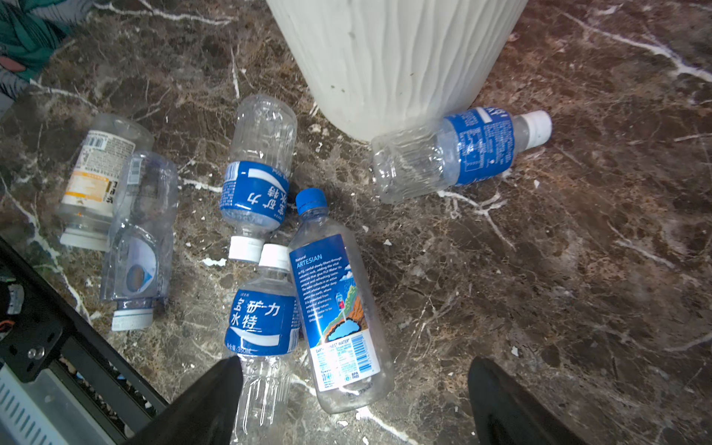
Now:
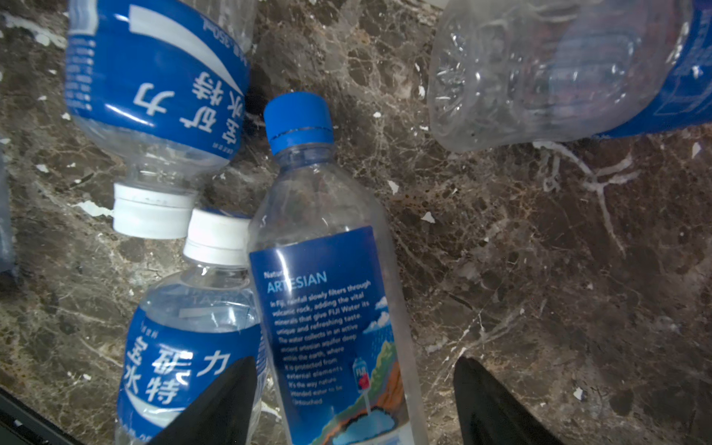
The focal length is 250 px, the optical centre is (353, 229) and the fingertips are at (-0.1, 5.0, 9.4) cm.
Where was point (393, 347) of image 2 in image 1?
[355, 288]
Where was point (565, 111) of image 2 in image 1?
[418, 177]
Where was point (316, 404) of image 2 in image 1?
[320, 318]
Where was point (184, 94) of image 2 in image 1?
[264, 195]
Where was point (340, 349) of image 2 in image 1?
[329, 289]
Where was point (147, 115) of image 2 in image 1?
[251, 204]
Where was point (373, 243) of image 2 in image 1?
[342, 241]
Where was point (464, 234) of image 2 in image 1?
[410, 249]
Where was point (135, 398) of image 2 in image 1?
[236, 328]
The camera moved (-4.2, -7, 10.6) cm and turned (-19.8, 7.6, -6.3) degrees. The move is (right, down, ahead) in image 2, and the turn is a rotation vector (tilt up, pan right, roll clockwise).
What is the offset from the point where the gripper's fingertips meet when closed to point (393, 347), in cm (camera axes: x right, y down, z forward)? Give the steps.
Same point in image 1: (355, 288)
Lens distortion: small
Corrected for the turn = (355, 288) rotated by (19.8, -7.6, 6.3) degrees = (320, 199)
Disparity in y = 199 - 347 = -148 px
Pixels from centre = 199 - 229 = -30 px
Depth = (focal length * move down - pixels from centre * move ahead) / disparity = (250 * (-7) - (-30) * 10.6) / (-148) = (-1750 - (-318)) / (-148) = -1432 / (-148) = 9.7 cm
Right of the camera ≈ 1.5 cm
Down from the camera ≈ 4.2 cm
Offset = (right, down, depth) - fingertips = (1.5, 4.2, 9.7) - (-0.1, 5.0, 9.4) = (1.6, -0.8, 0.3) cm
Is that point where the fingertips would close? maybe
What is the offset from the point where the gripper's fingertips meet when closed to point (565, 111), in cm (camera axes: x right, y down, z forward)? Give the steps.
Same point in image 1: (418, 177)
Lens distortion: small
Corrected for the turn = (418, 177) rotated by (19.8, -7.6, 6.3) degrees = (401, 86)
Disparity in x = 401 - 565 = -164 px
Pixels from centre = 401 - 353 = 48 px
Depth = (focal length * move right - pixels from centre * move ahead) / disparity = (250 * (-4.2) - 48 * 10.6) / (-164) = (-1050 - 508.8) / (-164) = -1558.8 / (-164) = 9.5 cm
Right of the camera ≈ 8.1 cm
Down from the camera ≈ -4.2 cm
Offset = (right, down, depth) - fingertips = (8.1, -4.2, 9.5) - (-0.1, 5.0, 9.4) = (8.2, -9.2, 0.1) cm
Is that point where the fingertips would close? no
